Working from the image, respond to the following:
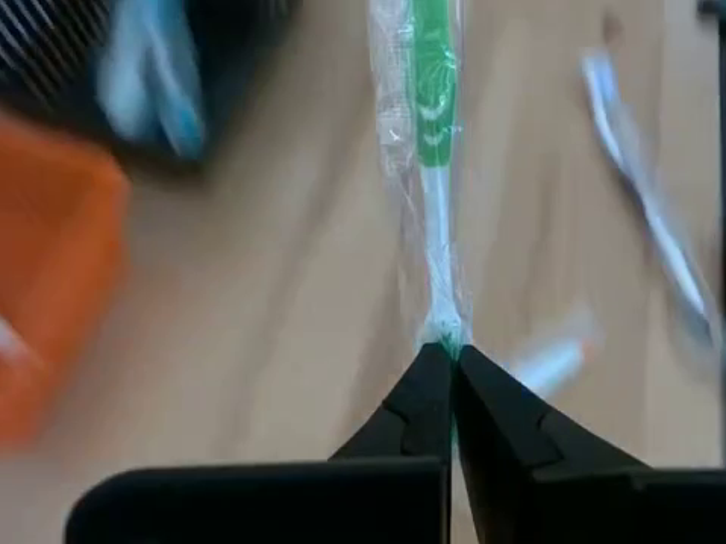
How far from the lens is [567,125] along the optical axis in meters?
0.290

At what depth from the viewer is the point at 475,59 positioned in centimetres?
30.0

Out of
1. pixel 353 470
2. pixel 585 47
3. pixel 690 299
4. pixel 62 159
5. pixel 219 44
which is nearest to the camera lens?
pixel 353 470

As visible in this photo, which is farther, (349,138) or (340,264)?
(349,138)

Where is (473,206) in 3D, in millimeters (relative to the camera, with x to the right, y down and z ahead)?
(60, -35, 260)

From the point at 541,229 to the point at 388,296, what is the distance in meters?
0.094

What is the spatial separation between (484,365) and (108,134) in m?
0.205

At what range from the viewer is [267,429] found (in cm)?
20.7

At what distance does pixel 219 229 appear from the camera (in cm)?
23.9

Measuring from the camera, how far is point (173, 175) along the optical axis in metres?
0.247

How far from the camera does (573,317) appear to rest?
0.794 feet

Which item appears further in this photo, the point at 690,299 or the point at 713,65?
the point at 713,65

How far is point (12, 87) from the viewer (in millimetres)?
208

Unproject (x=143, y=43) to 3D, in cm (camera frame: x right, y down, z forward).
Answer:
(-10.0, -10.5, 23.3)

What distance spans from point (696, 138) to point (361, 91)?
21.7 cm

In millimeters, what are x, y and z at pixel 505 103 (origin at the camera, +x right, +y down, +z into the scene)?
(86, -101, 290)

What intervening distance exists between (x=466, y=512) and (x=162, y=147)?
0.696 ft

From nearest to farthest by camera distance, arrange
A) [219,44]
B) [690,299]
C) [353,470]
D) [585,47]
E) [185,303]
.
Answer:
1. [353,470]
2. [185,303]
3. [690,299]
4. [219,44]
5. [585,47]

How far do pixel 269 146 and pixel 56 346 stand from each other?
132 mm

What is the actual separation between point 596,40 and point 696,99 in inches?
3.10

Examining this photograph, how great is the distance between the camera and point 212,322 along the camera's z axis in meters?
0.222

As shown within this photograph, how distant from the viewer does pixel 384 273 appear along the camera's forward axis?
24.0 cm
